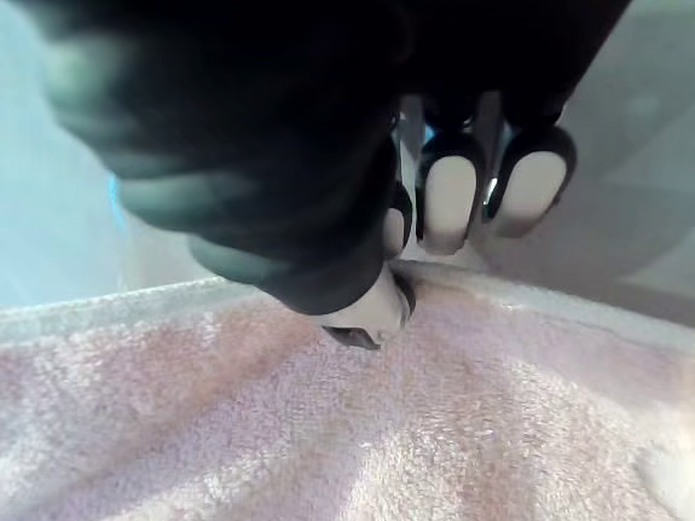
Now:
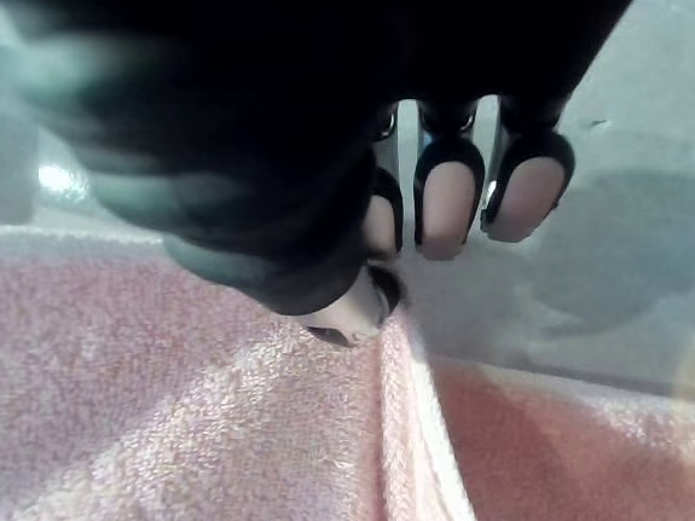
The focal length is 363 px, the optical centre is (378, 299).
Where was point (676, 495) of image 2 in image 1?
out of view
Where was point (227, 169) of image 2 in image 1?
on the gripper
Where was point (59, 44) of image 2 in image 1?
on the gripper
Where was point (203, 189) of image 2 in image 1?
on the gripper
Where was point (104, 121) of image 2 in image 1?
on the gripper
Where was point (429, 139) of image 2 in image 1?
on the gripper
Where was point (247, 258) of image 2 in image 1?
on the gripper
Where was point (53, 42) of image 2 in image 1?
on the gripper
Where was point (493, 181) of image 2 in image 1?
on the gripper
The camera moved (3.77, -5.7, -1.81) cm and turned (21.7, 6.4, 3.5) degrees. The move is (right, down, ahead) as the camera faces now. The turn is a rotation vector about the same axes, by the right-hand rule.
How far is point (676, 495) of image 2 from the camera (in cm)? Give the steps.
In image 1: out of view, so can't triangulate
Estimated depth ≈ 13.1 cm
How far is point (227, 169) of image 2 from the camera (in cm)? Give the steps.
In image 1: it moves with the camera, so can't triangulate
Estimated depth ≈ 4.8 cm
